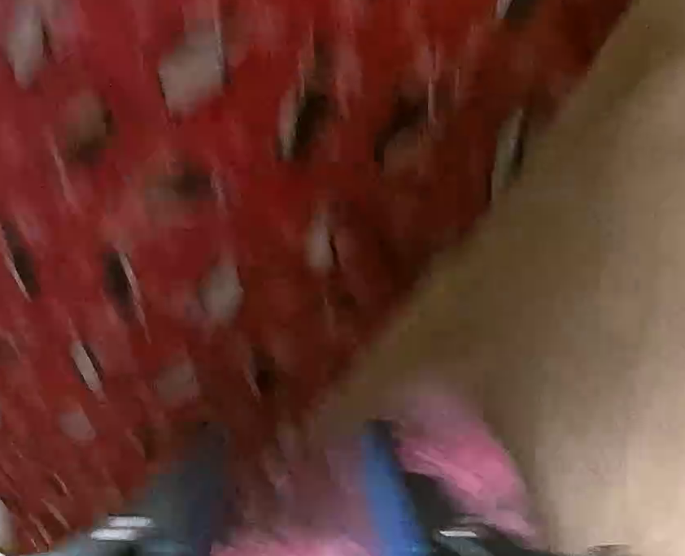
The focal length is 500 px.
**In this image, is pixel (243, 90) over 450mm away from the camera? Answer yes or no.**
No

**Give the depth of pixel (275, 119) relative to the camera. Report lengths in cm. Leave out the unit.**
21.2

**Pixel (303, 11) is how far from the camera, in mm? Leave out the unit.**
182

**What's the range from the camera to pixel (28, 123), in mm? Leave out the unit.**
192

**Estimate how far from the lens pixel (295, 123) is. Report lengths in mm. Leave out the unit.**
214

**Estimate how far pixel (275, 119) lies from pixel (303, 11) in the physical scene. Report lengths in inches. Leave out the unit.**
2.0

